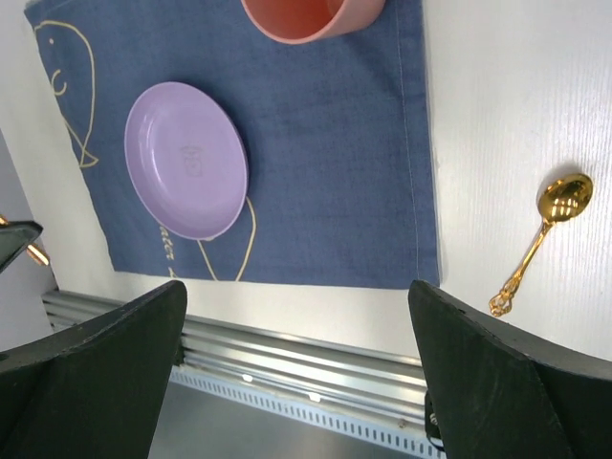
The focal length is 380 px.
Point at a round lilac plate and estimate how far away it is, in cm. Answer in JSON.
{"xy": [185, 158], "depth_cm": 49.6}
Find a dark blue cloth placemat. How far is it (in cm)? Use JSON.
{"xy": [328, 114], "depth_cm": 39.2}
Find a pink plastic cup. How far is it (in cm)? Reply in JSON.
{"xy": [290, 21], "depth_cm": 28.8}
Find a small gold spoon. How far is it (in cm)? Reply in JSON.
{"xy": [566, 198], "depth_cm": 31.2}
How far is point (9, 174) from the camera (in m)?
0.70
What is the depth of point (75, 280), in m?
0.73
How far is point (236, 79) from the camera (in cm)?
42.5
